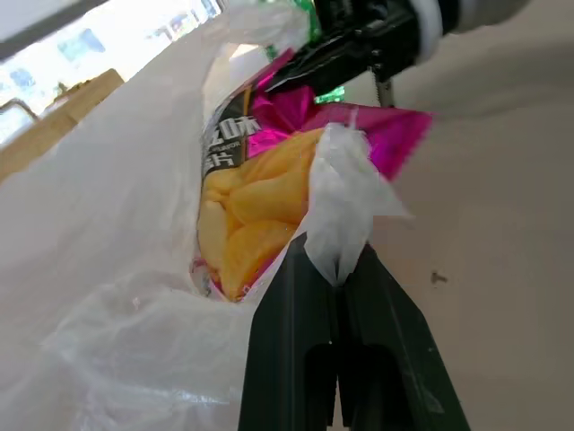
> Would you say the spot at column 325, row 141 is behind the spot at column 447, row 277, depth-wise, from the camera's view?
no
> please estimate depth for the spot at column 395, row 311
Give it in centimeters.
~6.4 cm
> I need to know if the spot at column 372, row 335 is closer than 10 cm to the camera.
yes
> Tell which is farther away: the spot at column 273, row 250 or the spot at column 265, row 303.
the spot at column 273, row 250
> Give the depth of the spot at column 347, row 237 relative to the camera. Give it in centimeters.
~7.3 cm
